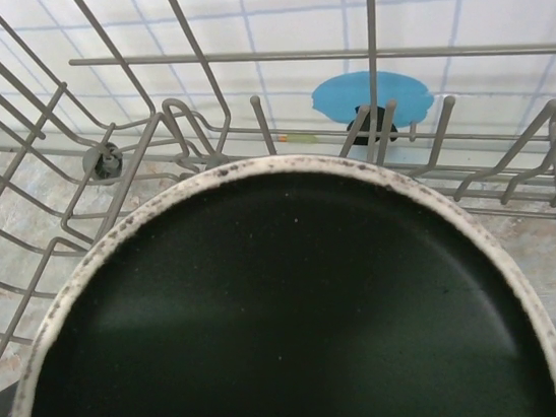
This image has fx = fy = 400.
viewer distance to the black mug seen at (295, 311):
5.8 cm
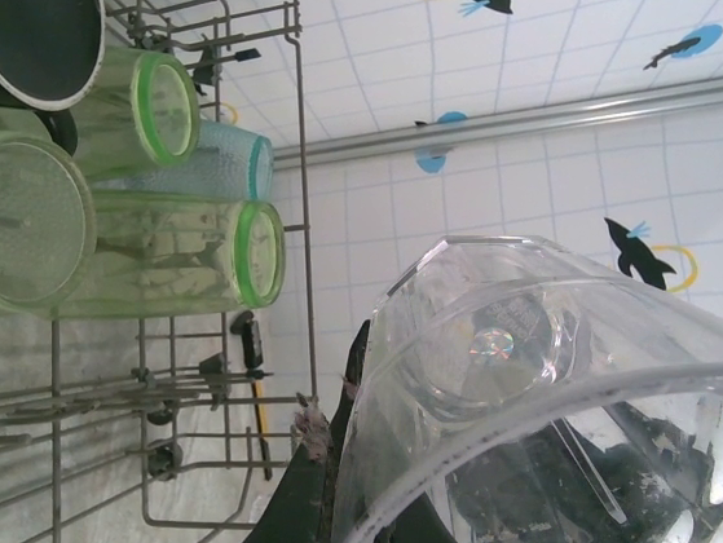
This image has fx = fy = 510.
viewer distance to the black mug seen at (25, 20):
18.0 cm
